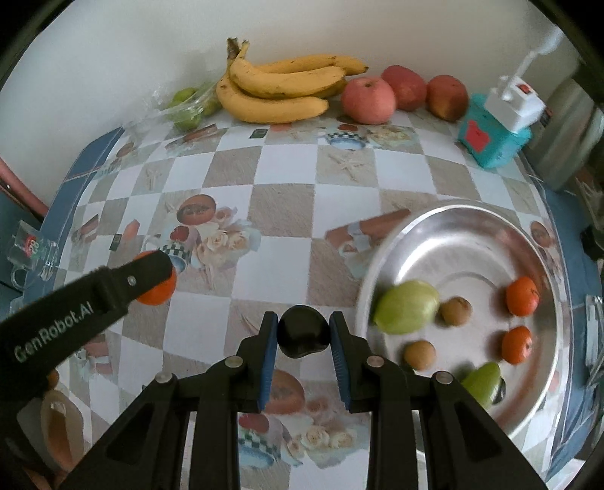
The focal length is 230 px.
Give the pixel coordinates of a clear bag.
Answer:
[188, 105]

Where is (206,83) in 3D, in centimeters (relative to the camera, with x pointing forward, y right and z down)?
(30.9, -17.3, -32.5)

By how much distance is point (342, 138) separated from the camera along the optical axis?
0.26 meters

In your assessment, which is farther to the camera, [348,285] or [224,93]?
[224,93]

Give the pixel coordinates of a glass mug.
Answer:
(30, 248)

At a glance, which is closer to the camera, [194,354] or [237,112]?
[194,354]

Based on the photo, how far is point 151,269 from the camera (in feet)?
0.36

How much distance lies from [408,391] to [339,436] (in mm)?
131

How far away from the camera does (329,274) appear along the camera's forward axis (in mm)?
197

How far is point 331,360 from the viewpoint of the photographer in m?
0.17

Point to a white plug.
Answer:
(515,105)

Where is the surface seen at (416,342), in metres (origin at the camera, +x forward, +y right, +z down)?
(0.155, 0.090, 0.064)

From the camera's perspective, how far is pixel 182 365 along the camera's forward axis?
178 mm

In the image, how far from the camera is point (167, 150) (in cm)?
29.1

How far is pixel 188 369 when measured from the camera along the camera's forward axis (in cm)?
17.6

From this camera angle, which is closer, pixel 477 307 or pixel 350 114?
pixel 477 307

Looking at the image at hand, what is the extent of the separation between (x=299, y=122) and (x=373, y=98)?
0.348 feet

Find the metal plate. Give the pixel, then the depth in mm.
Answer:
[468, 222], 181 mm

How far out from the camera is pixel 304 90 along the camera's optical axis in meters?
0.24

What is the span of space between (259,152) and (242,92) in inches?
4.50

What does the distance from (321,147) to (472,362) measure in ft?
0.91
